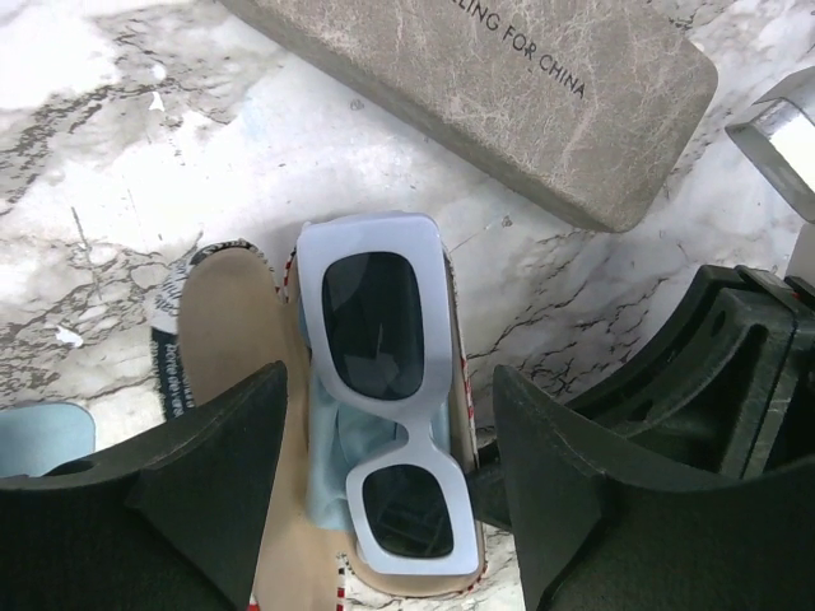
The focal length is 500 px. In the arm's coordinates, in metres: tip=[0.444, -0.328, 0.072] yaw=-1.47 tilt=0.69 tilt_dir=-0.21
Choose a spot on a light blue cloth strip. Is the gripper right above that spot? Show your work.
Light blue cloth strip: pixel (43, 435)
Where the gripper would land: (385, 368)
Gap right in the picture: about -0.117 m
Gap up in the picture: about -0.031 m
Picture right, in the arm's axes = (cos(yaw), sin(yaw)) = (cos(-1.47), sin(-1.47)) = (0.101, -0.995)
Picture up, in the arm's axes = (-sin(yaw), cos(yaw)) = (0.995, 0.101)
Move = gap right * picture right + gap up * picture up = -0.117 * (0.101, -0.995) + (-0.031) * (0.995, 0.101) = (-0.043, 0.113) m
Goal = tip + move = (0.444, -0.328) + (-0.043, 0.113) = (0.401, -0.215) m
Distance to move = sqrt((-0.043)^2 + 0.113^2) = 0.121 m
Lined up (within 0.02 m)? 0.121 >= 0.02, so no
